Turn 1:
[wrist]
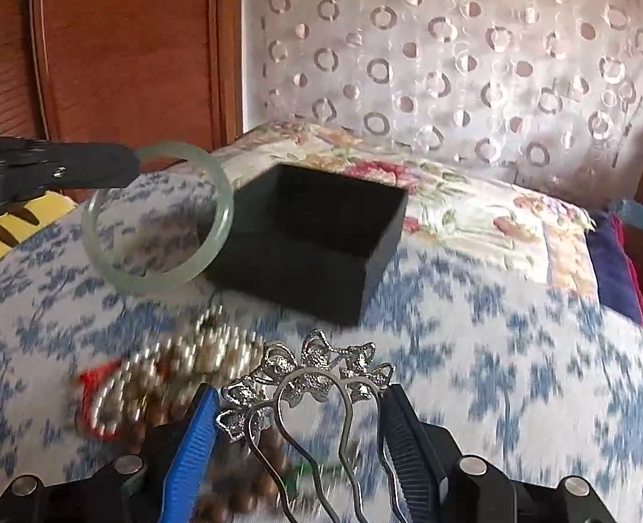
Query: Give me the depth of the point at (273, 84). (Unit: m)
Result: It's roughly 2.16 meters from the lens.
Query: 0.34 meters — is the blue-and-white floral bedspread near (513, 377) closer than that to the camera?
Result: yes
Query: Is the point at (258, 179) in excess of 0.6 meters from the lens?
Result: no
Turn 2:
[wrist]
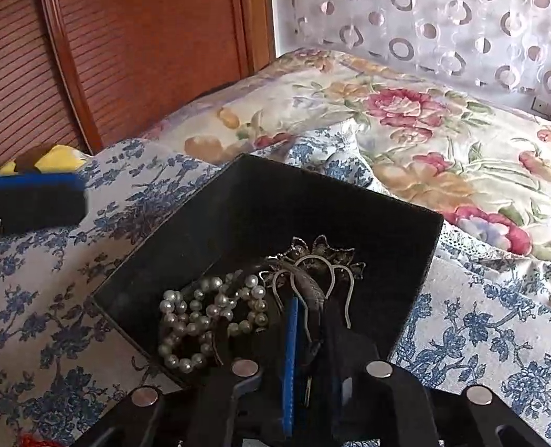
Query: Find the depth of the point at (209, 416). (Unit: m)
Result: 0.06 meters.
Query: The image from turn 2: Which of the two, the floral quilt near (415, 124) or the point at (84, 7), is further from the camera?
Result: The floral quilt near (415, 124) is the farther one.
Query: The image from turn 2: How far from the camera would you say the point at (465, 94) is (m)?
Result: Around 0.94 meters.
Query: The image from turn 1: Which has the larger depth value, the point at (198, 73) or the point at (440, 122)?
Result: It's the point at (440, 122).
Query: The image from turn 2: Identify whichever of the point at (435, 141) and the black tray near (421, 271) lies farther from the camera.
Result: The more distant is the point at (435, 141).
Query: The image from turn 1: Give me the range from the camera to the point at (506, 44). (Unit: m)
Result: Looks like 1.51 meters.
